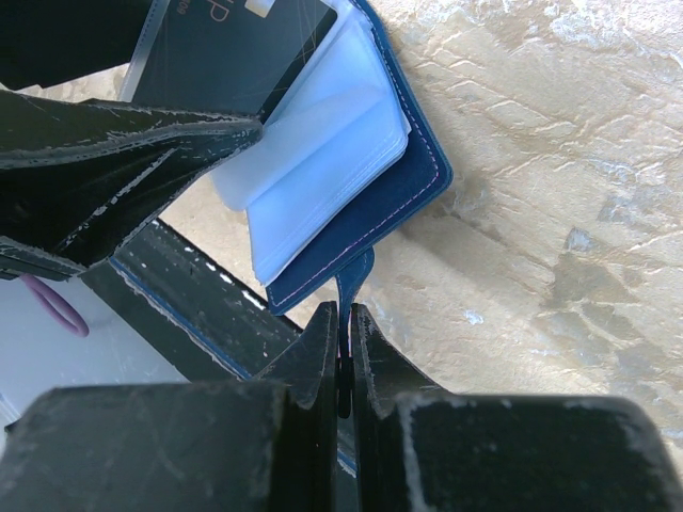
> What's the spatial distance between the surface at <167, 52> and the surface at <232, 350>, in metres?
0.185 metres
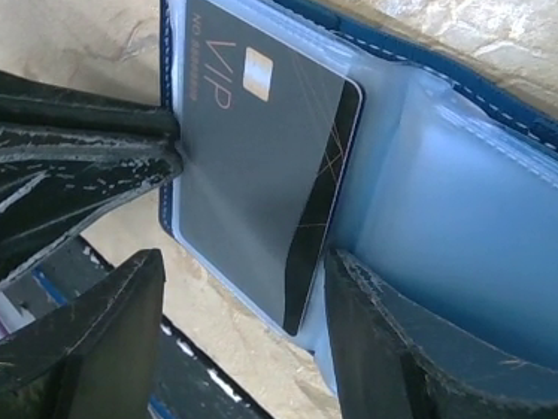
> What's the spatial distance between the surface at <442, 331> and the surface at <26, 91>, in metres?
0.123 metres
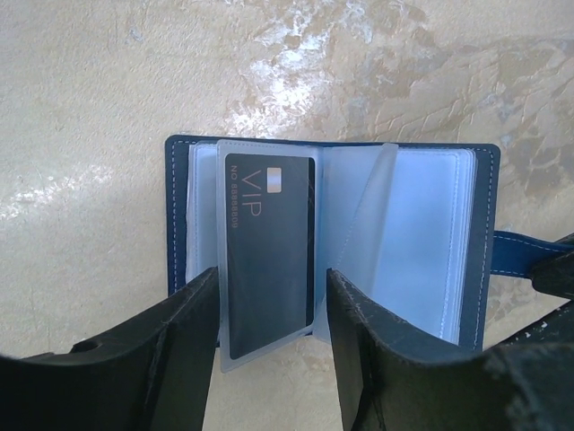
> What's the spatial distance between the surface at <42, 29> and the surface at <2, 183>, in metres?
0.067 metres
